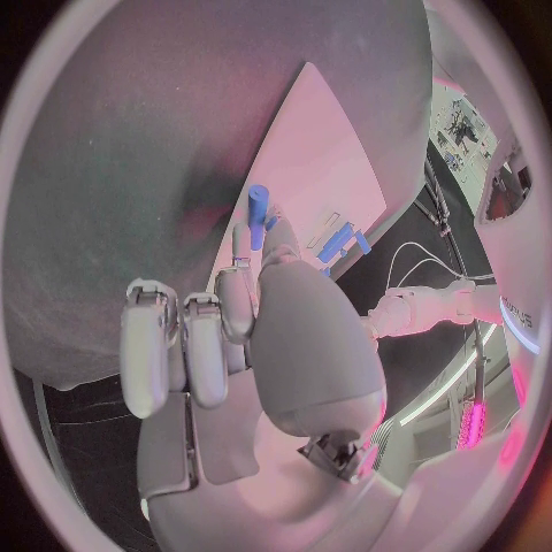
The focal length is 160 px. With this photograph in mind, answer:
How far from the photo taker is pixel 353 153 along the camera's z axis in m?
0.12

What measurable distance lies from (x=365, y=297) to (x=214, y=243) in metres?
0.82

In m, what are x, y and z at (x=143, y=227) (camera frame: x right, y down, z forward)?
(-0.086, -0.026, 0.082)

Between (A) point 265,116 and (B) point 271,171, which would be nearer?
(A) point 265,116

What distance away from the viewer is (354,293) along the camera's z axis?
0.77m

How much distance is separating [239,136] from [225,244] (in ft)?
0.26

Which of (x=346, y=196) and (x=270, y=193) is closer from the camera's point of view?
(x=270, y=193)

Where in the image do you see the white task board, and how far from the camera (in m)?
(316, 151), 0.106 m

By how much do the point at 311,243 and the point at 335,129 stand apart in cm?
12.3

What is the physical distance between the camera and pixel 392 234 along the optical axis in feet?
1.98

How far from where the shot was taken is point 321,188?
5.65 inches

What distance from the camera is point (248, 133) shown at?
0.08 m

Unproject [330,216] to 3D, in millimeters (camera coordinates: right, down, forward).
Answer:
(72, -56, 174)

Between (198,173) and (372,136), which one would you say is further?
(372,136)

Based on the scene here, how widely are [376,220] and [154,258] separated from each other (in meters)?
0.47

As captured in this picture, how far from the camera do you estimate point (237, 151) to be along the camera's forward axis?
0.08 metres

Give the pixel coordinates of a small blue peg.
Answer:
(258, 209)

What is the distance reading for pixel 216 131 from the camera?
6.8cm

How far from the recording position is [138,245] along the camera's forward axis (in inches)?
3.50
